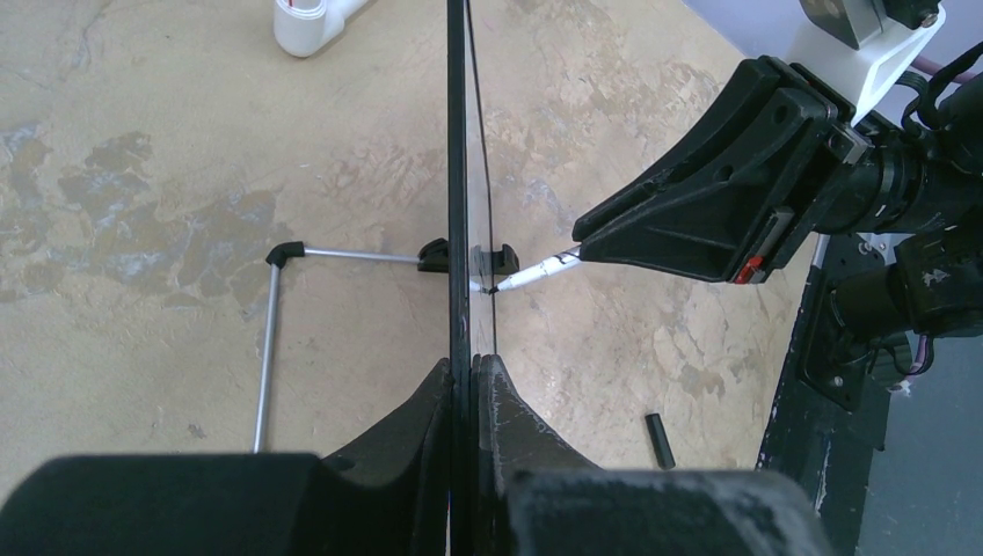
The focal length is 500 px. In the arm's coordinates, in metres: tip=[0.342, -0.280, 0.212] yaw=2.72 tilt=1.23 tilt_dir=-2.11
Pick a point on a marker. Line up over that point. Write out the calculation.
Marker: at (565, 260)
Where the gripper would land: (388, 423)
Offset right in the image ≈ 0.075 m
Offset up in the image ≈ 0.080 m
Image right, in the arm's axes = (cos(yaw), sin(yaw)) = (cos(2.72), sin(2.72)) = (-0.912, 0.409)
Image up, in the arm's axes = (-sin(yaw), cos(yaw)) = (-0.409, -0.912)
Move = offset right · image right + offset up · image up = 0.075 · (-0.912, 0.409) + 0.080 · (-0.409, -0.912) = (-0.101, -0.042) m
Target = tip + move = (0.342, -0.280) + (-0.101, -0.042) = (0.241, -0.322) m
Distance to move = √((-0.101)² + (-0.042)²) = 0.109 m
Already lined up (within 0.02 m)? 0.109 ≥ 0.02, so no
